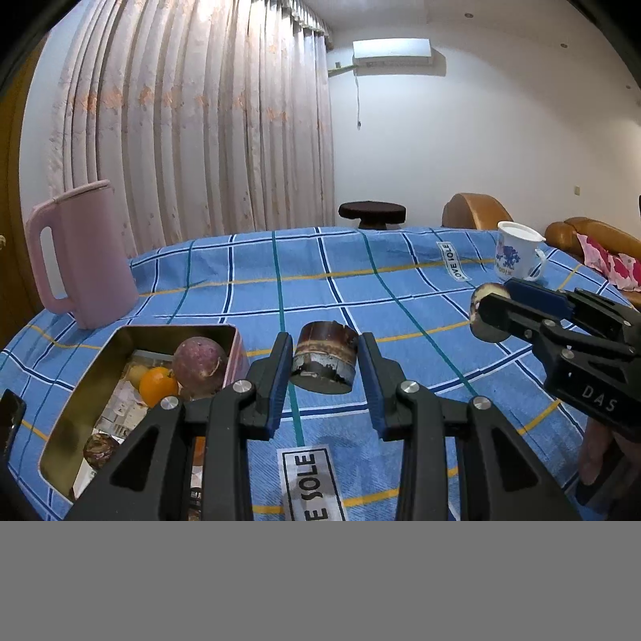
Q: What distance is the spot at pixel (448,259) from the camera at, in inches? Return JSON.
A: {"value_in": 16.3}
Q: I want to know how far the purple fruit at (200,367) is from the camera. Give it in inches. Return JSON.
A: {"value_in": 6.6}
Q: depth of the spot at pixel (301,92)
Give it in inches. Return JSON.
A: {"value_in": 67.2}
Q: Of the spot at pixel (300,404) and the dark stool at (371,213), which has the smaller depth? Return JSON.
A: {"value": "spot at pixel (300,404)"}
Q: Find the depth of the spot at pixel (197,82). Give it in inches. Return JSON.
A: {"value_in": 33.2}
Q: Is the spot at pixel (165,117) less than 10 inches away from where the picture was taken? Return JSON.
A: {"value": false}
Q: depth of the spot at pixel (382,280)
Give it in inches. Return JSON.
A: {"value_in": 15.0}
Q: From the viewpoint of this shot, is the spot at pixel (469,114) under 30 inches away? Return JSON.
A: {"value": false}
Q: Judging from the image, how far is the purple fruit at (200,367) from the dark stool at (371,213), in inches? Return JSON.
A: {"value_in": 79.5}
